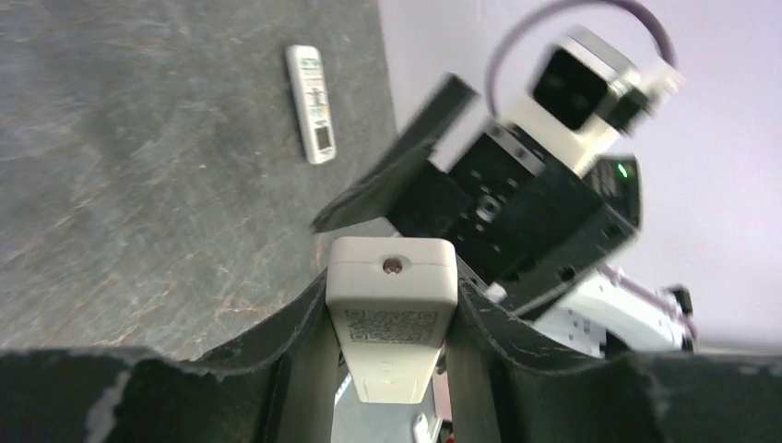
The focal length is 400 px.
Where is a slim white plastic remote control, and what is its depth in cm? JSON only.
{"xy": [305, 66], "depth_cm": 44.4}
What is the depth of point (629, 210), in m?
0.27
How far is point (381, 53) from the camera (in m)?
0.69
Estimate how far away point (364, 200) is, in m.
0.22
